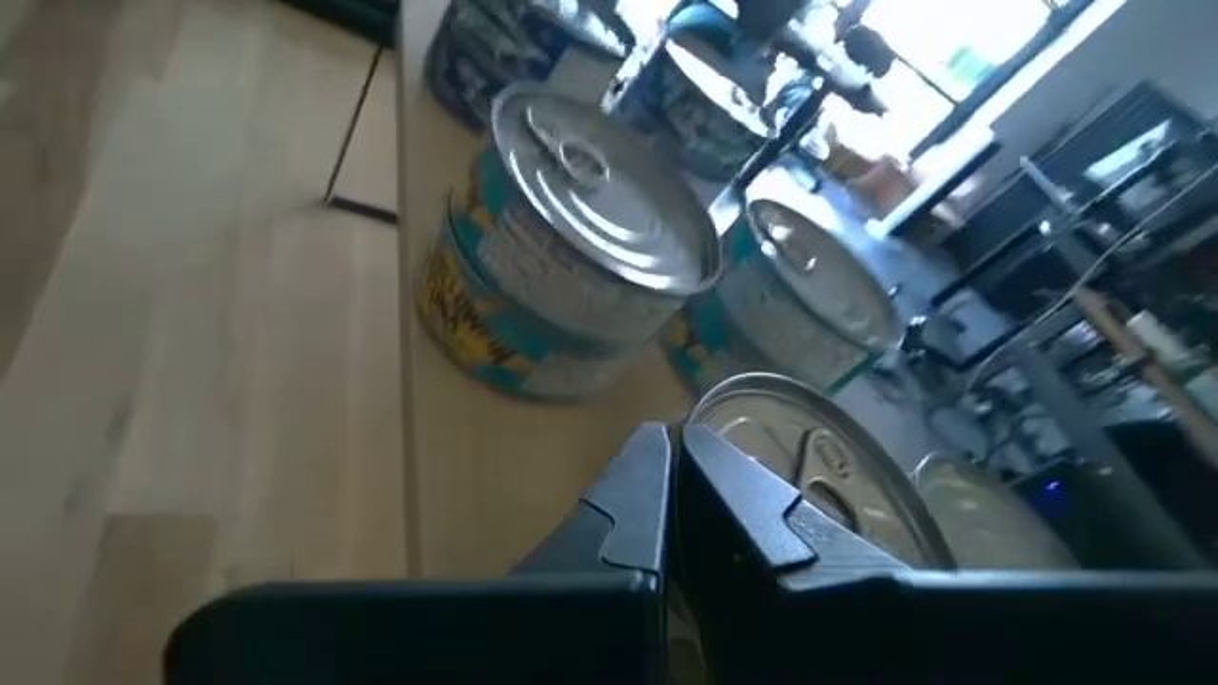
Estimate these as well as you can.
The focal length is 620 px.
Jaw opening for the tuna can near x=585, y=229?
Roughly 2.8 inches.
